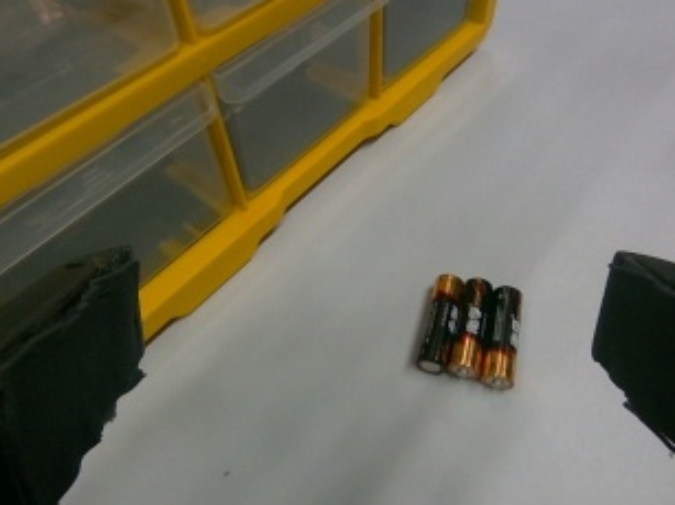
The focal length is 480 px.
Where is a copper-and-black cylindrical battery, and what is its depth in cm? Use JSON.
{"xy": [445, 321], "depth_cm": 21.9}
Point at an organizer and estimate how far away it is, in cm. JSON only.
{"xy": [75, 130], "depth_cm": 16.1}
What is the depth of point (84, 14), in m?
0.149
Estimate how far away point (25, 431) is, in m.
0.060
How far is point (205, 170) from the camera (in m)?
0.222
